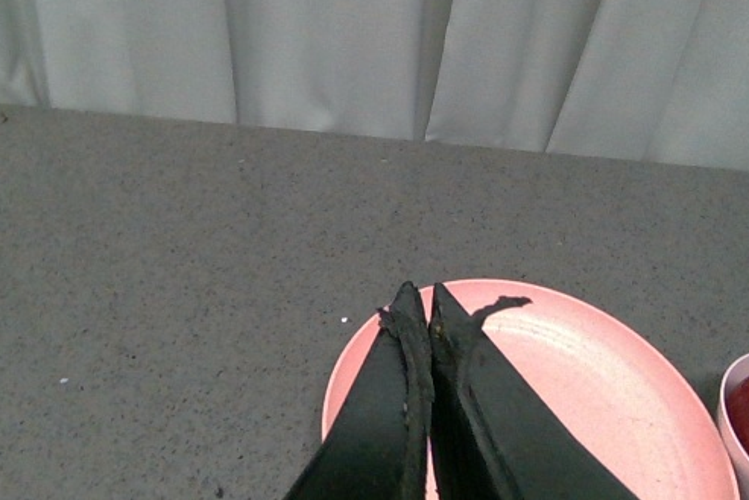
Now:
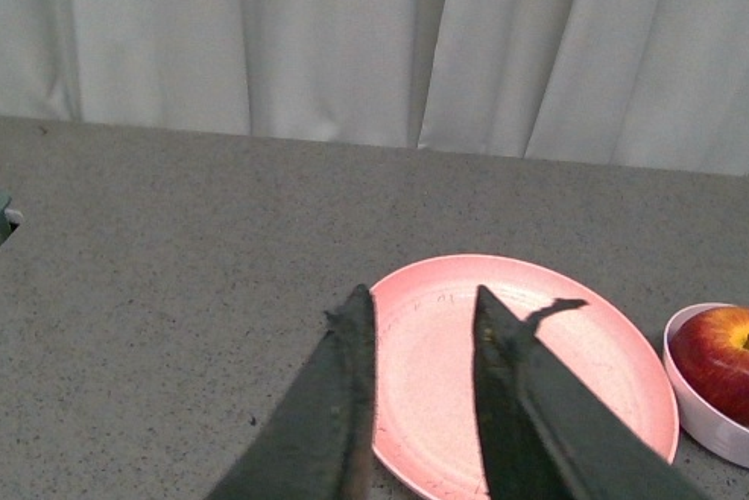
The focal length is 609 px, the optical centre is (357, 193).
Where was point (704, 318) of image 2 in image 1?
out of view
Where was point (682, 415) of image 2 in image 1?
[744, 496]
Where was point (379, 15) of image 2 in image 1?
out of view
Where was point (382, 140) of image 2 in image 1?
[384, 131]
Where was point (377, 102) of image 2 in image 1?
[379, 89]
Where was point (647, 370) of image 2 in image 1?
[697, 431]
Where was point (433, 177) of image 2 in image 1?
[442, 175]
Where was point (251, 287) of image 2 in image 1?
[227, 314]
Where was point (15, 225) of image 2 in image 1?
out of view
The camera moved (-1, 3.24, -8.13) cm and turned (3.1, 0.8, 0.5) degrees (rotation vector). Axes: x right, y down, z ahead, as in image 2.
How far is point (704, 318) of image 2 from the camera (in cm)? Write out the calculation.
Same point in image 1: out of view, so can't triangulate
Depth ~ 41.5 cm
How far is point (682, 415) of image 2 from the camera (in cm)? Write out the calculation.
Same point in image 1: (744, 496)
Lens distortion: small
Corrected for the turn = (744, 496) rotated by (-3.1, -0.8, -0.5) degrees = (746, 532)
Parallax in y = 532 - 415 = 117 px
Pixels from centre = 532 - 193 = 339 px
Depth = (focal length * move down - pixels from centre * move ahead) / parallax = (609 * 3.24 - 339 * (-8.13)) / 117 = (1973.16 - (-2756.07)) / 117 = 4729.23 / 117 = 40.4 cm
